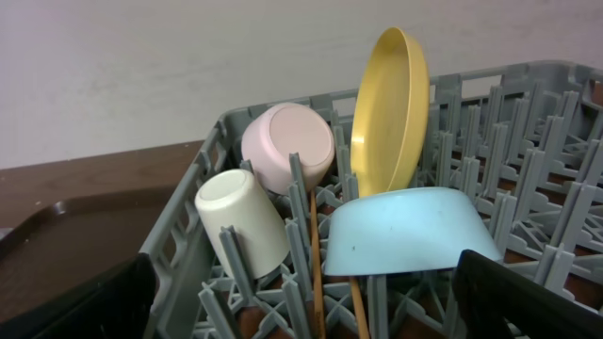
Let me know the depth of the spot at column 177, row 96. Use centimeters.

58.9 centimeters

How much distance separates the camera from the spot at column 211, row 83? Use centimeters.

57.5 centimeters

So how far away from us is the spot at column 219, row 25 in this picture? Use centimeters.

52.5 centimeters

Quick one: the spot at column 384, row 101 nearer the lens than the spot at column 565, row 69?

yes

